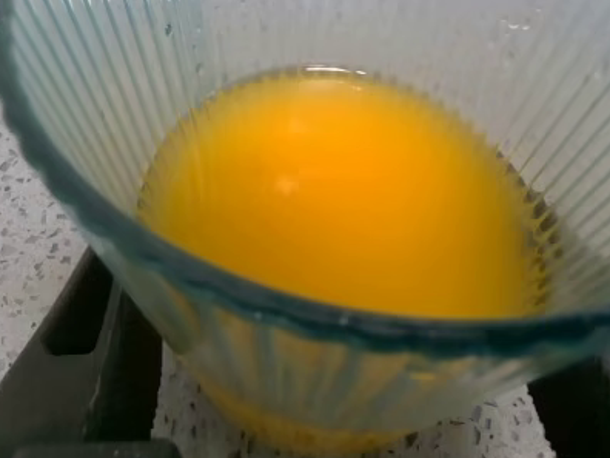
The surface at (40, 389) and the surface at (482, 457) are eleven centimetres apart.
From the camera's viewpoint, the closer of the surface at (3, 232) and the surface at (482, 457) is the surface at (482, 457).
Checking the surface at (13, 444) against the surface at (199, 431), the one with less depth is the surface at (13, 444).
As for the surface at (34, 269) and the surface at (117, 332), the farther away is the surface at (34, 269).
